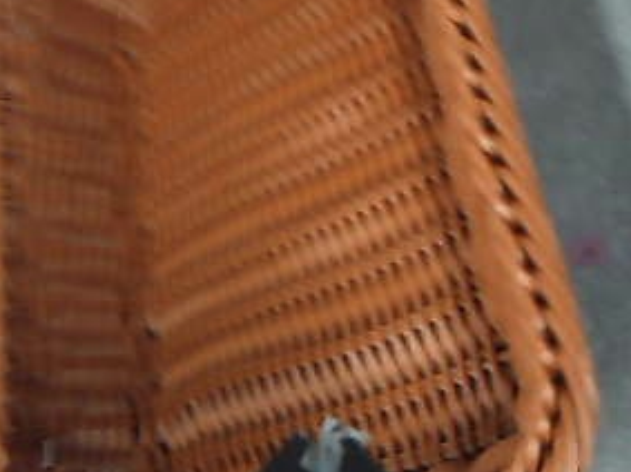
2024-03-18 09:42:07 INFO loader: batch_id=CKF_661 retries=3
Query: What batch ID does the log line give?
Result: CKF_661
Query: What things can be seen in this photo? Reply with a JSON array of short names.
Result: ["orange-brown woven basket", "grey surface", "small blurry pink-red spot", "dark gripper tip with a pale grey piece"]
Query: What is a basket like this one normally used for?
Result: Holding or carrying things.
Query: Report the depth difference of the surface at (34,10) with respect to the surface at (560,45). In centimeters, please. Reply in plain English.
Result: I'd say 5.6 centimeters.
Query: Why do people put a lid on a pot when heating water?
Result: A lid keeps heat and steam in, so the water boils faster.
Query: If I'm looking through this camera, how far away is the surface at (426,428), in centimeters? Reply in plain English.
Result: Around 29.5 centimeters.
Query: In this picture, how far from the camera is the surface at (244,92), in centimeters? Reply in plain English.
Result: 37.1 centimeters from the camera.
Query: Can you tell me whether the basket at pixel (270,156) or the surface at (469,268) is closer to the camera? Reply in plain English.
Result: The nearer one is the surface at (469,268).
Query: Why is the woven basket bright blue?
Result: It isn't blue; it's orange-brown.
